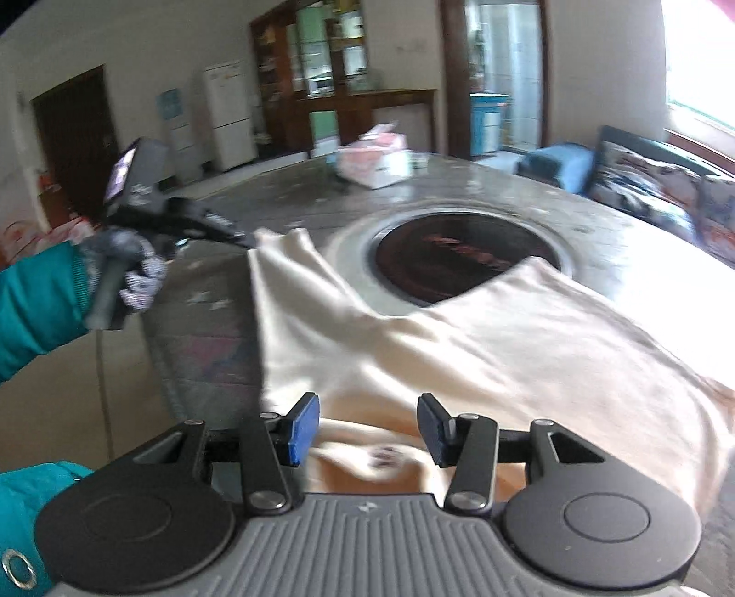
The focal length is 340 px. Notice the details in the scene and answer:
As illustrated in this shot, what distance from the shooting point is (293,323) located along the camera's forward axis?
0.299 m

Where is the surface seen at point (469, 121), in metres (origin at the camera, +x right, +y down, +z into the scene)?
(0.817, -1.607, 2.360)

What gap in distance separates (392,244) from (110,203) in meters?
0.324

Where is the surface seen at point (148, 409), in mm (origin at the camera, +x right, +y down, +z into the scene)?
(-852, 353, 1085)

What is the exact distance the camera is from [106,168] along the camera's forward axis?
303.0 cm

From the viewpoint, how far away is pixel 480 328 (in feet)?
0.906

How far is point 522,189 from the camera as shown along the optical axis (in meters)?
0.545

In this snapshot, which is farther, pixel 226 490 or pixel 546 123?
pixel 546 123

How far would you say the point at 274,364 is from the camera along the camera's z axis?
259mm

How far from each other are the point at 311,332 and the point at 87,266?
23.3 cm

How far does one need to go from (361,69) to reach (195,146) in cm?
266.1

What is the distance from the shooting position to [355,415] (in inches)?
8.51

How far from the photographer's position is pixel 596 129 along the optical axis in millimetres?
1487

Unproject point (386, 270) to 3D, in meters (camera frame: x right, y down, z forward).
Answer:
(0.019, -0.052, 0.373)

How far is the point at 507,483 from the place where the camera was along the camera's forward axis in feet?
0.537

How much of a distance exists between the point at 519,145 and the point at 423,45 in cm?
221.9

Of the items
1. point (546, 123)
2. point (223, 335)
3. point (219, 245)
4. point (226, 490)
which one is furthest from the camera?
point (546, 123)

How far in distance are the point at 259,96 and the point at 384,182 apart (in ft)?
16.100

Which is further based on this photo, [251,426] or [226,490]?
[226,490]

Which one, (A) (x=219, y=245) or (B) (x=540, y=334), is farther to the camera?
(A) (x=219, y=245)

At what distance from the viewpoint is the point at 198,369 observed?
0.894 feet

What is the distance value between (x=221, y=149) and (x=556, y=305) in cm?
455.1

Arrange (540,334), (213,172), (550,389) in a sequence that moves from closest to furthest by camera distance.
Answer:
1. (550,389)
2. (540,334)
3. (213,172)
